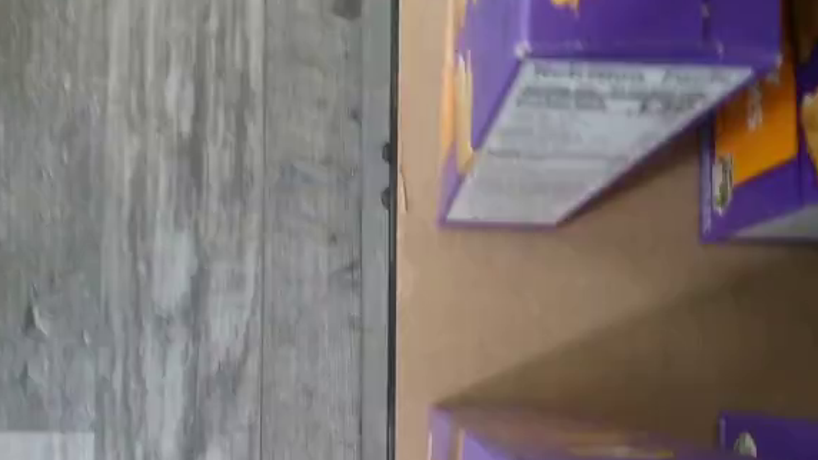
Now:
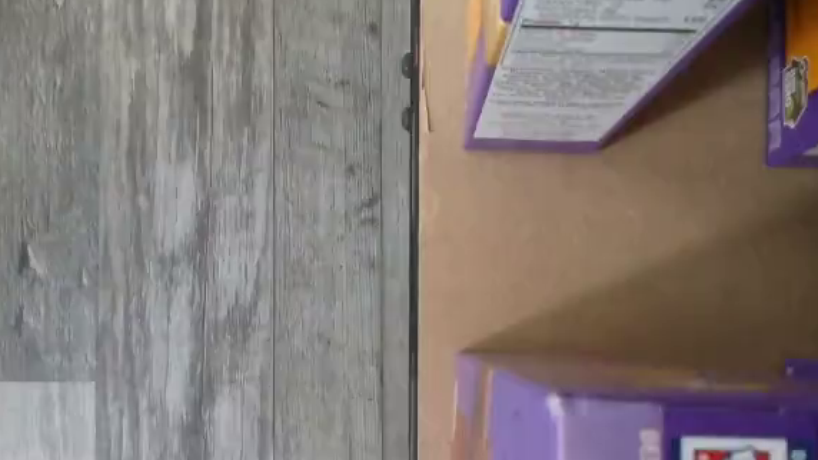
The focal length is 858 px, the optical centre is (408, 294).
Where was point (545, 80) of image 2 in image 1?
[507, 183]
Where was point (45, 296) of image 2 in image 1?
[48, 353]
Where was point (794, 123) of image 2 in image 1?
[721, 209]
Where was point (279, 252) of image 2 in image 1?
[267, 312]
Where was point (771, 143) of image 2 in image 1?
[703, 224]
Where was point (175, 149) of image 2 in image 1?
[172, 220]
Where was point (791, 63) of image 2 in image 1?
[719, 159]
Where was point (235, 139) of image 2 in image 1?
[228, 211]
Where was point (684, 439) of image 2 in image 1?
out of view
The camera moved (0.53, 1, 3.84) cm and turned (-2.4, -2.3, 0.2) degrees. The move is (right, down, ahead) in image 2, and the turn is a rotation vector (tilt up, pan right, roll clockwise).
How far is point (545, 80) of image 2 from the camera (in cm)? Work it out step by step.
In image 1: (507, 183)
Lens distortion: small
Without the rotation = (507, 183) rotated by (2.4, 2.3, -0.2) degrees = (542, 145)
Disparity in y = 145 - 80 = 65 px
Pixels from centre = 145 - 294 = -149 px
Depth = (focal length * move down - pixels from centre * move ahead) / disparity = (858 * 1 - (-149) * 3.84) / 65 = (858 - (-572.16)) / 65 = 1430.16 / 65 = 22.0 cm
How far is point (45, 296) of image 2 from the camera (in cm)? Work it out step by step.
In image 1: (48, 353)
Lens distortion: small
Without the rotation = (48, 353) rotated by (2.4, 2.3, -0.2) degrees = (89, 317)
Disparity in x = 89 - 45 = 44 px
Pixels from centre = 89 - 408 = -319 px
Depth = (focal length * move right - pixels from centre * move ahead) / disparity = (858 * 0.53 - (-319) * 3.84) / 44 = (454.74 - (-1224.96)) / 44 = 1679.7 / 44 = 38.2 cm
